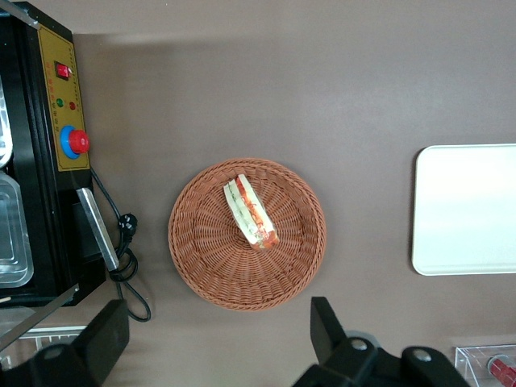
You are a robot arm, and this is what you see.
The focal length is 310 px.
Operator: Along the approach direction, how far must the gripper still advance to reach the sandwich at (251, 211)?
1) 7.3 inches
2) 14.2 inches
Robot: 2)
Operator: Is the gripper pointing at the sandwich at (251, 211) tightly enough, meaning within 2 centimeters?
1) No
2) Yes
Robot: 1)
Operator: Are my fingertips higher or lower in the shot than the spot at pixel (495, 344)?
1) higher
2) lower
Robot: 1)
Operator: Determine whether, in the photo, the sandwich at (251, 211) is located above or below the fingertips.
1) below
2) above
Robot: 2)
